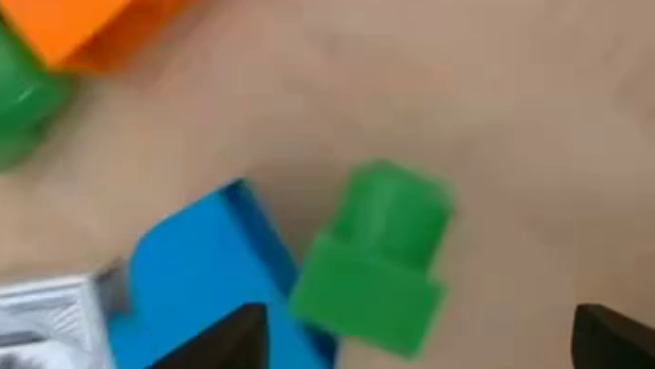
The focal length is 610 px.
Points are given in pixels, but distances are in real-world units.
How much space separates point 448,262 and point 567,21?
81 millimetres

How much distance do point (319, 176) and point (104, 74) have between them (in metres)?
0.072

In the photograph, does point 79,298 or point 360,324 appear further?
point 79,298

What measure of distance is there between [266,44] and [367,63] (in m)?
0.031

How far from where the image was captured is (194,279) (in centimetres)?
16.9

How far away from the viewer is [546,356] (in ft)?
0.642

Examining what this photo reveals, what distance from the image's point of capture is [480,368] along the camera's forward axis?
19.8 centimetres

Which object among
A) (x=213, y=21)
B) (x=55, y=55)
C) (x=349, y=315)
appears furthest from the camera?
(x=213, y=21)

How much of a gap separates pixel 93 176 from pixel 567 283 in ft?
0.512

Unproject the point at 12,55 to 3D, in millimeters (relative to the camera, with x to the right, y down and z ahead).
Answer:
(-84, -34, 170)

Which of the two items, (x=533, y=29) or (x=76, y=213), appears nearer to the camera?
(x=533, y=29)

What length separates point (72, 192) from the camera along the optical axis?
0.199 m

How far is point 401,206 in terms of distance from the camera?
13.7cm

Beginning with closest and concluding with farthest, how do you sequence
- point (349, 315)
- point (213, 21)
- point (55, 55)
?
point (349, 315)
point (55, 55)
point (213, 21)

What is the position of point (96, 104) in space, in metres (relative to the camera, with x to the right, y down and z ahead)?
(-0.071, -0.024, 0.194)

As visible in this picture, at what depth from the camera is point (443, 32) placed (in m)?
0.181

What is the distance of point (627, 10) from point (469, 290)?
0.319 feet

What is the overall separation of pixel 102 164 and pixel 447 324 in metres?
0.122

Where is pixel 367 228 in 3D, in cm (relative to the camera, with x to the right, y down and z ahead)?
(0.9, 1.0, 13.6)

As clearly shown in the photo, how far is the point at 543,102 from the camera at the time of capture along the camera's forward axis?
18.2 cm

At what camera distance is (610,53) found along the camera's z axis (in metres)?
0.178

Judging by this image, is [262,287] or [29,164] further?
[29,164]

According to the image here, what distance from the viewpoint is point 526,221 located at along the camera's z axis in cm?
18.8
